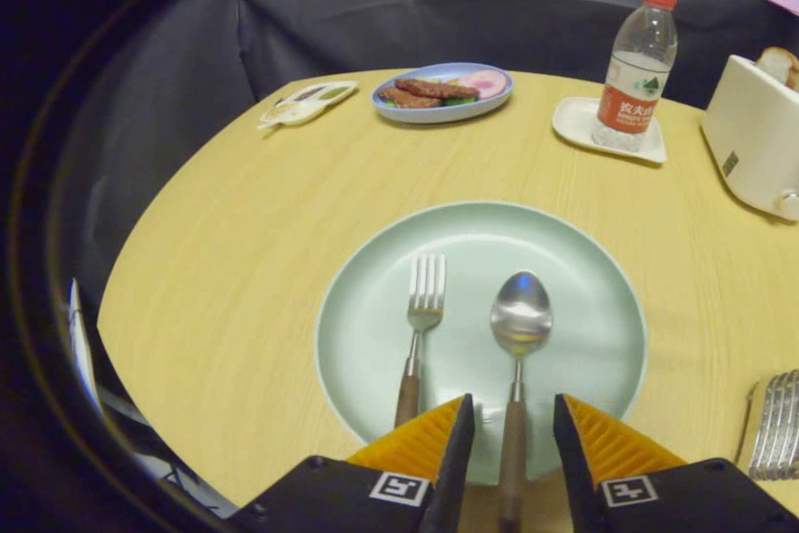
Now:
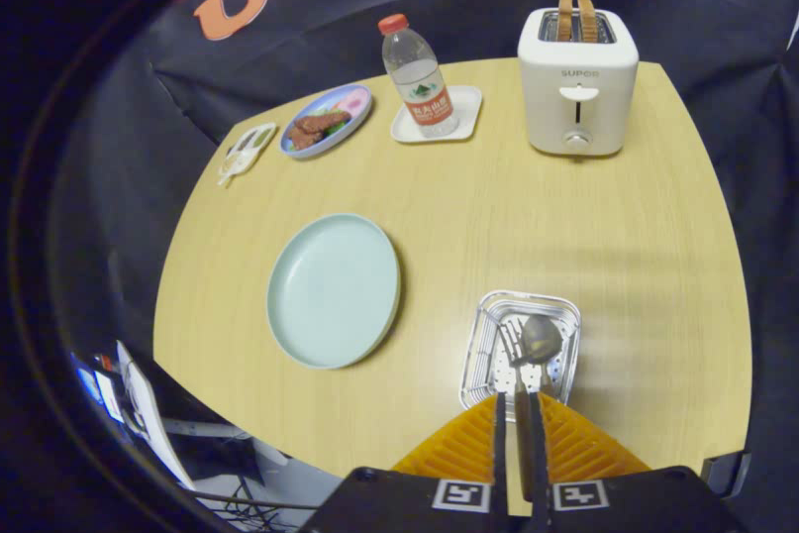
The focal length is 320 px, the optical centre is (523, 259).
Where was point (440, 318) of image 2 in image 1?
[684, 397]
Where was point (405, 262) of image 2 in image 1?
[621, 306]
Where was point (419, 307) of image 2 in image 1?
[653, 381]
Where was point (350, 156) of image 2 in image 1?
[487, 138]
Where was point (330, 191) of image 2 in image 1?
[456, 173]
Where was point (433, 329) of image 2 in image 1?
[675, 414]
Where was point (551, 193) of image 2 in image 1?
[761, 249]
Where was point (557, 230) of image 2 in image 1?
[777, 291]
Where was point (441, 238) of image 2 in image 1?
[668, 279]
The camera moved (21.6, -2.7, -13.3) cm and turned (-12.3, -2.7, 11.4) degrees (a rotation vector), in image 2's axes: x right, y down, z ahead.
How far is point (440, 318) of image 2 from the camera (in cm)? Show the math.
Match in image 1: (684, 397)
Lens distortion: too large to triangulate
Estimated depth: about 31.6 cm
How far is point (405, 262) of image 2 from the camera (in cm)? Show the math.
Match in image 1: (621, 306)
Lens distortion: too large to triangulate
Estimated depth: about 34.8 cm
